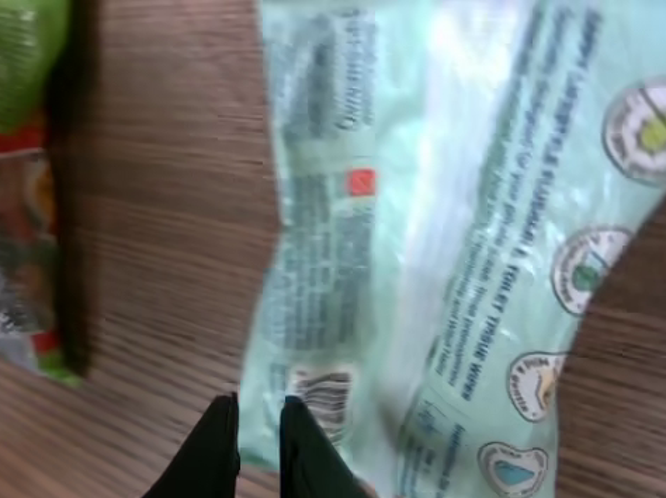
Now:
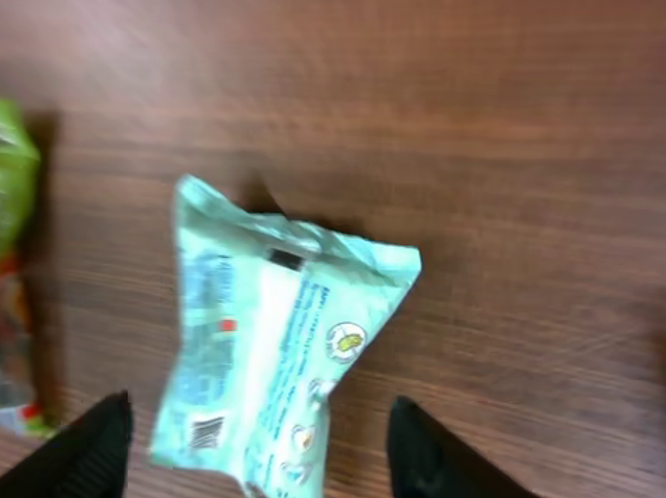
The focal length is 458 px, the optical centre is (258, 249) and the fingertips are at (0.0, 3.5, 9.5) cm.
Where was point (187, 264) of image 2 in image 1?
[281, 50]
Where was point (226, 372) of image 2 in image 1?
[358, 285]
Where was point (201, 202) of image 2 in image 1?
out of view
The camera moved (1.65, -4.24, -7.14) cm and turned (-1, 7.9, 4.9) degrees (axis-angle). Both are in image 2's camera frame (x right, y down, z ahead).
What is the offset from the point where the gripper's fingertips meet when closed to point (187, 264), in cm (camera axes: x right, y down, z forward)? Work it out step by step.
Same point in image 1: (281, 50)
Lens distortion: small
Corrected for the turn = (281, 50) rotated by (1, -7.9, -4.9) degrees = (200, 41)
Disparity in y = 41 - 264 = -223 px
Pixels from centre = 41 - 249 = -208 px
Depth = (focal length · move down - pixels from centre · move ahead) / disparity = (458 · (-4.24) - (-208) · (-7.14)) / (-223) = (-1941.92 - 1485.12) / (-223) = -3427.04 / (-223) = 15.4 cm
Right of the camera = (x - centre x) · depth / focal length = (187 - 258) · 15.4 / 458 = -2.4 cm
Down from the camera = (y - centre y) · depth / focal length = (264 - 249) · 15.4 / 458 = 0.5 cm
Offset = (right, down, depth) - fingertips = (-2.4, 0.5, 15.4) - (0.0, 3.5, 9.5) = (-2.4, -3.0, 5.9) cm
Between the fingers? no
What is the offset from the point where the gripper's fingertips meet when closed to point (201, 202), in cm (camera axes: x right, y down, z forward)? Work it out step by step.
Same point in image 1: out of view, so can't triangulate
Depth by eye ≈ 16.0 cm
Right of the camera = (x - centre x) · depth / focal length = (201 - 258) · 16.0 / 458 = -2.0 cm
Down from the camera = (y - centre y) · depth / focal length = (202 - 249) · 16.0 / 458 = -1.6 cm
Offset = (right, down, depth) - fingertips = (-2.0, -1.6, 16.0) - (0.0, 3.5, 9.5) = (-2.0, -5.1, 6.5) cm
Between the fingers? no
